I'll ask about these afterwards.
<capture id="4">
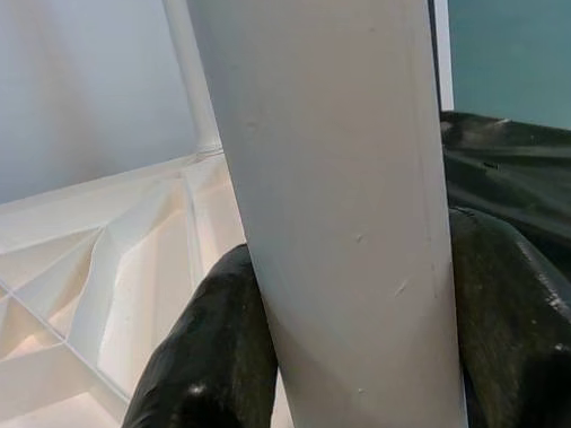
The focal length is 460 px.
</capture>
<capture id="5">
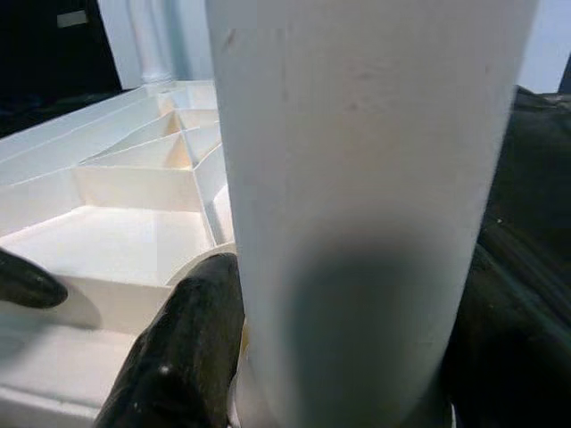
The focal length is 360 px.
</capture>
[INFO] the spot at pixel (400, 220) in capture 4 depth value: 0.065 m
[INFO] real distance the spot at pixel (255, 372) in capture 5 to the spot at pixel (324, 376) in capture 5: 0.016 m
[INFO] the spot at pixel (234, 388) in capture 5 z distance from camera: 0.071 m
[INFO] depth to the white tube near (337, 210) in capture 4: 0.065 m
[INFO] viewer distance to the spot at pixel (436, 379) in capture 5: 0.063 m
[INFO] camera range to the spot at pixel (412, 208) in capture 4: 0.065 m
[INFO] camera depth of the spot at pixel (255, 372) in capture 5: 0.069 m
